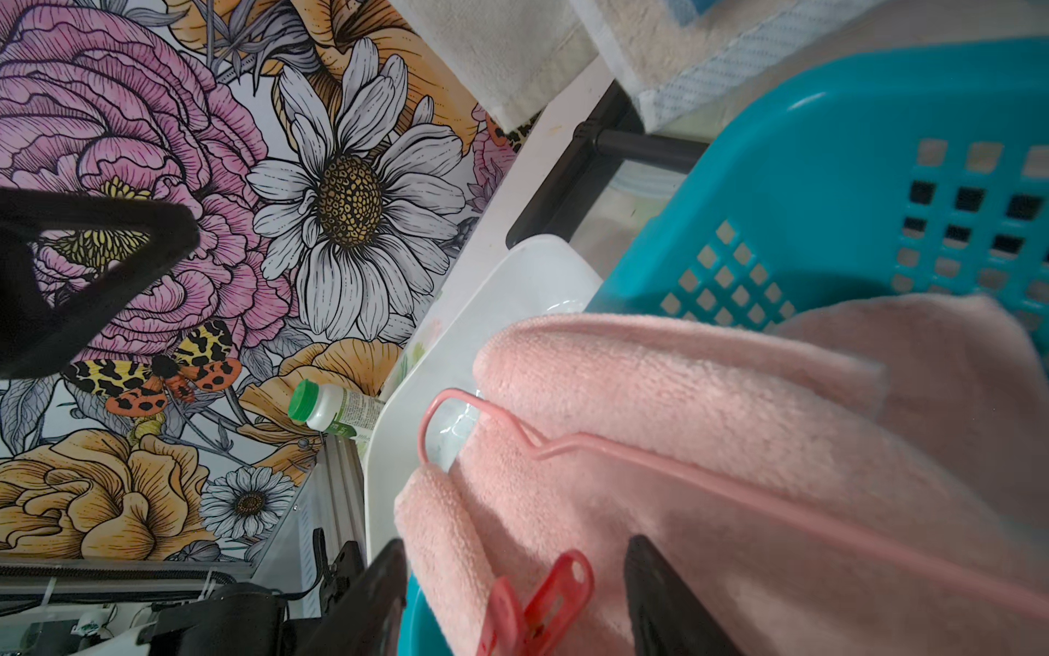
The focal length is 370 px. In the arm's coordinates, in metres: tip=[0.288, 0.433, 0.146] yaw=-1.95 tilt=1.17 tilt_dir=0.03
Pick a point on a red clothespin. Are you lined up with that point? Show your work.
Red clothespin: at (519, 632)
Going straight down, the gripper lands at: (582, 557)
Offset right in the image ≈ -0.015 m
Offset up in the image ≈ -0.018 m
Image right, in the arm's axes = (cos(yaw), sin(yaw)) = (cos(-1.95), sin(-1.95)) = (-0.370, -0.929)
Image up, in the arm's axes = (-sin(yaw), cos(yaw)) = (0.929, -0.370)
Move = offset right × image right + offset up × image up = -0.015 × (-0.370, -0.929) + (-0.018) × (0.929, -0.370) = (-0.011, 0.021) m
New position = tip + move = (0.288, 0.433) + (-0.011, 0.021) = (0.277, 0.454) m
Length of the move = √((-0.011)² + 0.021²) = 0.024 m
Lined up (within 0.02 m)? 0.024 ≥ 0.02, so no
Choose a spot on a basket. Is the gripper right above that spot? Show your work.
Basket: at (872, 185)
Going straight down, the gripper lands at: (582, 557)
Offset right in the image ≈ 0.104 m
Offset up in the image ≈ 0.098 m
Image right, in the arm's axes = (cos(yaw), sin(yaw)) = (cos(-1.95), sin(-1.95)) = (-0.370, -0.929)
Image up, in the arm's axes = (-sin(yaw), cos(yaw)) = (0.929, -0.370)
Move = offset right × image right + offset up × image up = 0.104 × (-0.370, -0.929) + 0.098 × (0.929, -0.370) = (0.053, -0.133) m
New position = tip + move = (0.288, 0.433) + (0.053, -0.133) = (0.341, 0.300) m
Length of the move = √(0.053² + (-0.133)²) = 0.143 m
Lined up (within 0.02 m)? 0.143 ≥ 0.02, so no
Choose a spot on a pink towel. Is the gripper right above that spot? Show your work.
Pink towel: at (762, 408)
Going straight down, the gripper lands at: (582, 557)
Offset right in the image ≈ 0.060 m
Offset up in the image ≈ 0.027 m
Image right, in the arm's axes = (cos(yaw), sin(yaw)) = (cos(-1.95), sin(-1.95)) = (-0.370, -0.929)
Image up, in the arm's axes = (-sin(yaw), cos(yaw)) = (0.929, -0.370)
Move = offset right × image right + offset up × image up = 0.060 × (-0.370, -0.929) + 0.027 × (0.929, -0.370) = (0.003, -0.066) m
New position = tip + move = (0.288, 0.433) + (0.003, -0.066) = (0.291, 0.367) m
Length of the move = √(0.003² + (-0.066)²) = 0.066 m
Lined up (within 0.02 m)? 0.066 ≥ 0.02, so no
